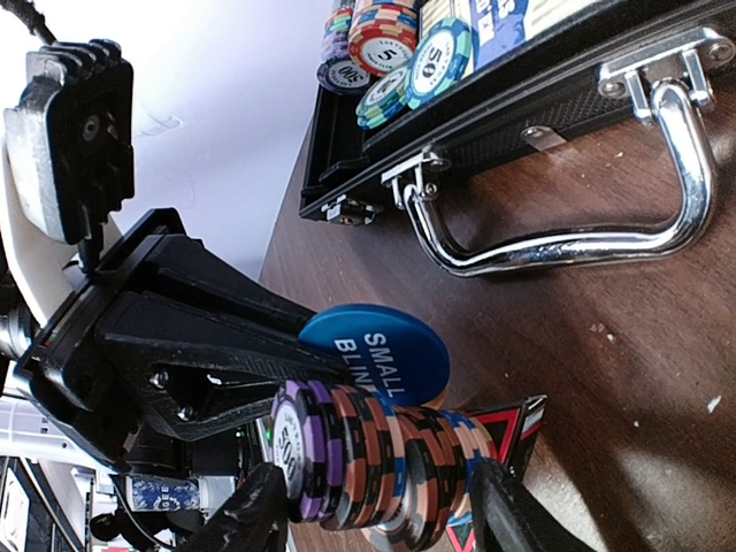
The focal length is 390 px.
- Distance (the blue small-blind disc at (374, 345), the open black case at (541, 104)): 82mm
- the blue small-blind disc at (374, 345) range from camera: 111mm
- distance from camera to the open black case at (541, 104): 91mm
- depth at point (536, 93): 86mm
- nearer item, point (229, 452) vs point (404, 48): Point (404, 48)
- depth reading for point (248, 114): 394mm
